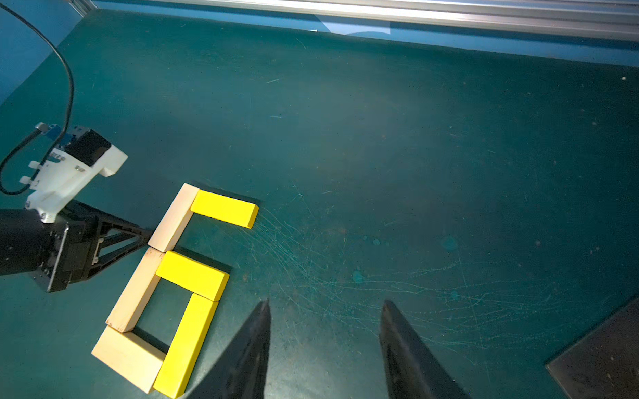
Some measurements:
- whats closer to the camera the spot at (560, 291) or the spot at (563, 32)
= spot at (560, 291)
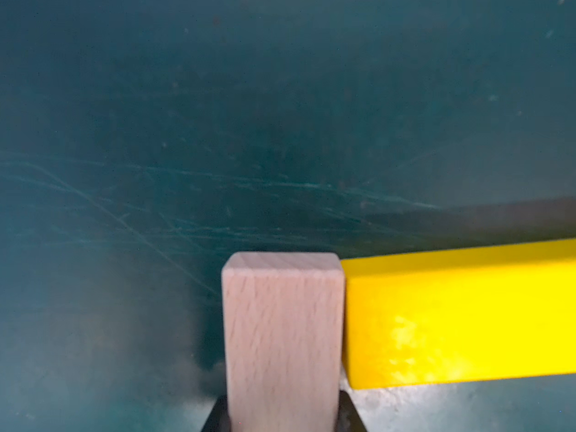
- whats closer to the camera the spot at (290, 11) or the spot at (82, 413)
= spot at (290, 11)
